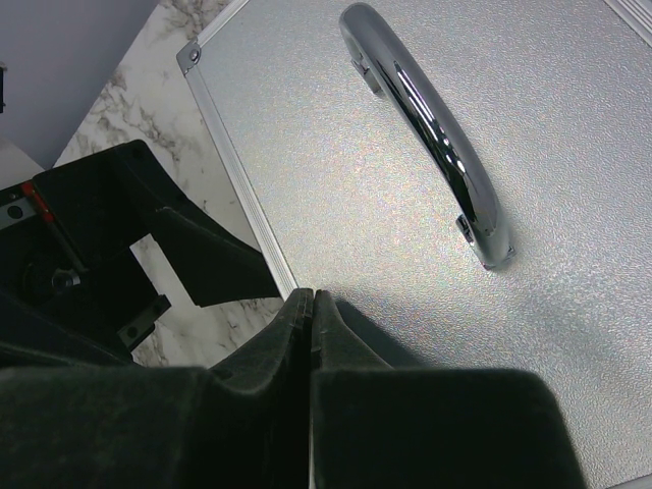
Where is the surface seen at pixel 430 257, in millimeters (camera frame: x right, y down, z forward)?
(35, 3, 139)

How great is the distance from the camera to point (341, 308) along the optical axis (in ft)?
0.494

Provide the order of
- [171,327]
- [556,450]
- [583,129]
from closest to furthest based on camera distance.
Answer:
[556,450] → [583,129] → [171,327]

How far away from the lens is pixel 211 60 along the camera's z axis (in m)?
0.194

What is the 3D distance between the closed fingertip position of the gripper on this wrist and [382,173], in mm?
54

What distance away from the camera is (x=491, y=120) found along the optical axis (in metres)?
0.135

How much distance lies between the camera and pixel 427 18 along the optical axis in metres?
0.148

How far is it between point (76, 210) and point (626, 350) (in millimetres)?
225

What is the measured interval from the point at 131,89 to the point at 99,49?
0.318ft

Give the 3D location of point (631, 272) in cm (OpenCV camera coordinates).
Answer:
(8.5, 0.7, 11.1)

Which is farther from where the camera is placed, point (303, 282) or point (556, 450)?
point (303, 282)

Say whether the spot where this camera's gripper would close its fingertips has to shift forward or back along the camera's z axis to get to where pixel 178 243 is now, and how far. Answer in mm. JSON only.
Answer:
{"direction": "forward", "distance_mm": 68}

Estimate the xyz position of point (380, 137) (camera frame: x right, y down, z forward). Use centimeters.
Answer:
(2.0, -4.3, 15.4)

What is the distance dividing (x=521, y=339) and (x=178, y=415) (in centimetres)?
11.7

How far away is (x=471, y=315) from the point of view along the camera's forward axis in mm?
130

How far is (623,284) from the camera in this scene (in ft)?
0.367

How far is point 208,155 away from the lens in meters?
0.407

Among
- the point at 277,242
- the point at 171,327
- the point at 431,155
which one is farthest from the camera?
the point at 171,327

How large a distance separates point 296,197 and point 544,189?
91 mm

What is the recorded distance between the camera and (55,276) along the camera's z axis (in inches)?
7.54

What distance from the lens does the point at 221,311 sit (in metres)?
0.376

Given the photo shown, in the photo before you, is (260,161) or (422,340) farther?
(260,161)

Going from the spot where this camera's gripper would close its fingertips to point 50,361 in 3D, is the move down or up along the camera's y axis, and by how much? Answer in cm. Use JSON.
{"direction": "down", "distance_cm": 1.9}

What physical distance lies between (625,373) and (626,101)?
79mm

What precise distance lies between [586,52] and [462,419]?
0.454 ft

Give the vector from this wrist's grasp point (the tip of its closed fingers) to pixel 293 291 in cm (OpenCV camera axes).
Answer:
(-0.6, -0.4, -1.1)
